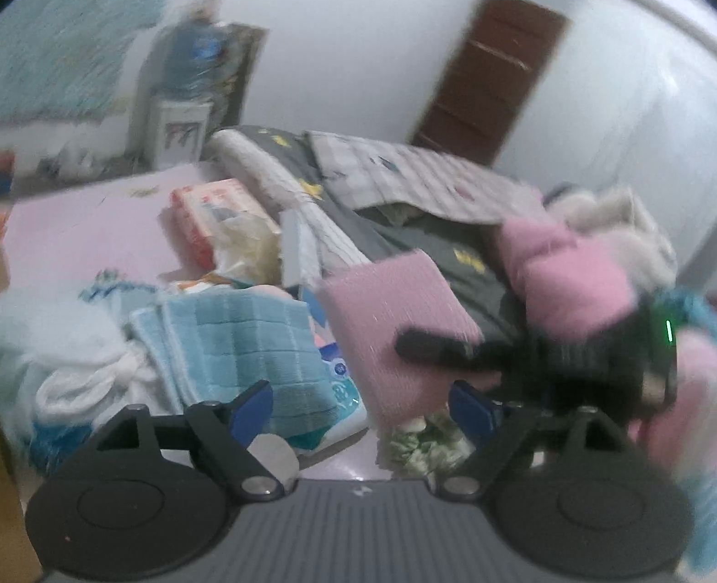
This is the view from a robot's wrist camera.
In three-dimensional space, how far apart are the folded blue towel @ (248, 351) and the pink bed sheet @ (83, 232), in millimetres? Tell me briefly.
About 360 millimeters.

Roughly how far is the point at (590, 377) from the pink pillow @ (568, 278) in the actual scene, in millimetres? Tell me briefly.
403 millimeters or so.

Farther one, the pink bed sheet @ (83, 232) or the point at (396, 182)? Tell me briefly.
Looks like the point at (396, 182).

Tell me the distance from the viewpoint to the folded blue towel @ (248, 351). Give it in millimetres. Tell me briefly.
267 millimeters from the camera.

Which one is more in the foreground, the point at (590, 377) or the pink pillow @ (568, 278)? Tell me briefly.
That would be the point at (590, 377).

What is the depth value of the point at (566, 134), in millimetres? Tell me briefly.
Roughly 1979 millimeters from the viewpoint.

Estimate depth: the point at (601, 290). Give it in millimetres. Tell me briefly.
It's 432 millimeters away.

What is the distance between the camera and the point at (435, 106), in millimetres? Tell me briefly.
Somewhere near 2469 millimeters.

